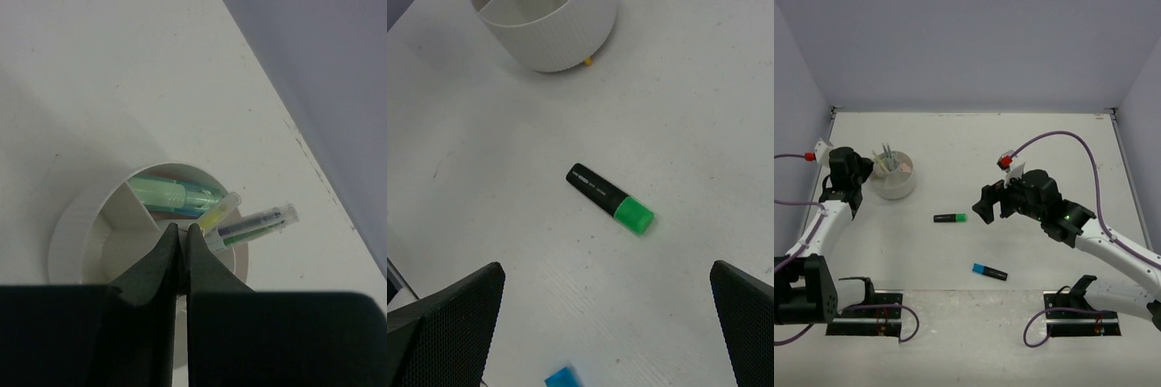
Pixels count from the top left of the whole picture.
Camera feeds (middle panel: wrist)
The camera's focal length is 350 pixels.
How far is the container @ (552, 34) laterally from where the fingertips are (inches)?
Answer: Left 2.3 in.
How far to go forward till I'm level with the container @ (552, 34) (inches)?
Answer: 11.2 in.
